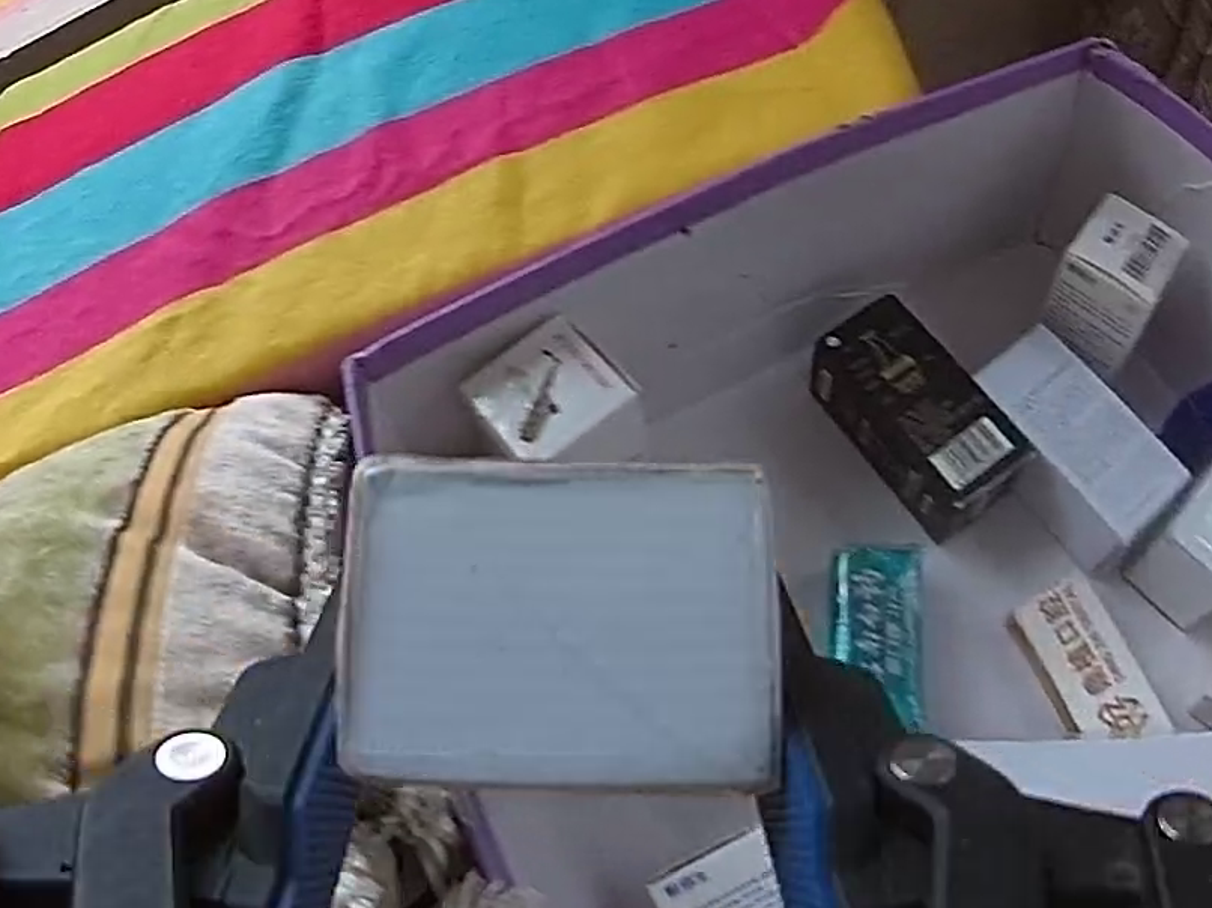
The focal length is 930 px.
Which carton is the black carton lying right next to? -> The black carton is lying right next to a white carton.
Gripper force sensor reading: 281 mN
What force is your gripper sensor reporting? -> My gripper force sensor is reporting 281 mN.
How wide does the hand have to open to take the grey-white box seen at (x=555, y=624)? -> About 42 millimeters.
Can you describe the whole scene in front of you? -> My gripper is holding a pale grey-white box above a larger open box with purple edges. Inside the open box are several small cartons, including a black one and some white ones, along with a teal packet. A brightly striped cloth and a cushion-like item with pale green and gold bands lie beside it.
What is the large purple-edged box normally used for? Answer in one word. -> Storage
